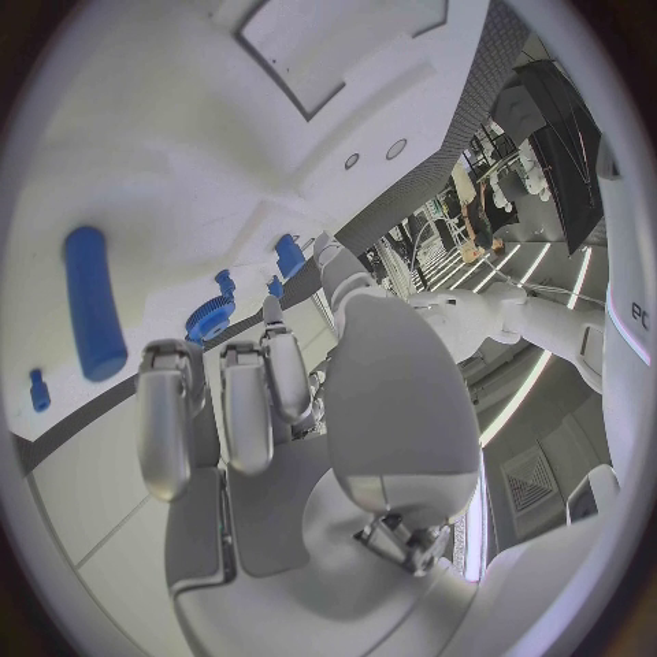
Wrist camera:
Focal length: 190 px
Are the camera and the spot at <292, 226> separated by more than 0.23 m? Answer yes or no.
Answer:
no
Are the camera and the spot at <307, 178> separated by more than 0.057 m? Answer yes or no.
Answer:
yes
Are the camera and the spot at <182, 256> separated by more than 0.23 m? Answer yes or no.
Answer:
no
